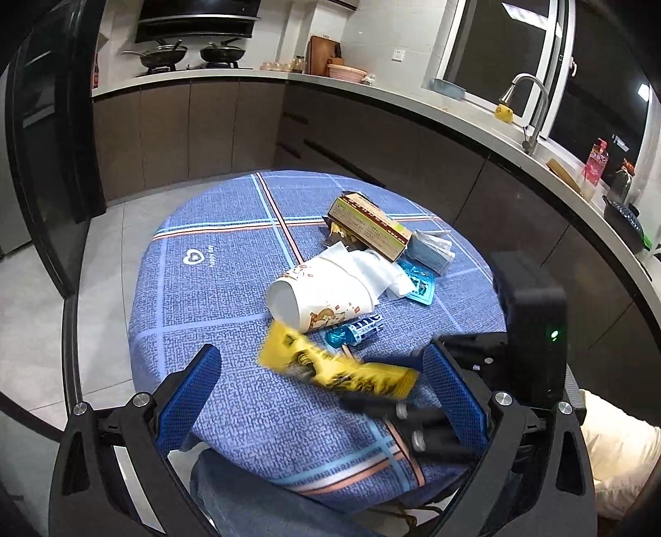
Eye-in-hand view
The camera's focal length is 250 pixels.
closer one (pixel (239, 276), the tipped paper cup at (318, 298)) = tipped paper cup at (318, 298)
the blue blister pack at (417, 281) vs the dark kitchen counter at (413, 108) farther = dark kitchen counter
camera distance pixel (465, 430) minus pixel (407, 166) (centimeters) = -81.1
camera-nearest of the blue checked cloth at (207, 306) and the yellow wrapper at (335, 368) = yellow wrapper
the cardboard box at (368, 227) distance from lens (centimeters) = 31.2
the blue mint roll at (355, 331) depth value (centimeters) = 23.0
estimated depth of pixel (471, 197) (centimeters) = 71.4
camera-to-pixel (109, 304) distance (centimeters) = 75.1
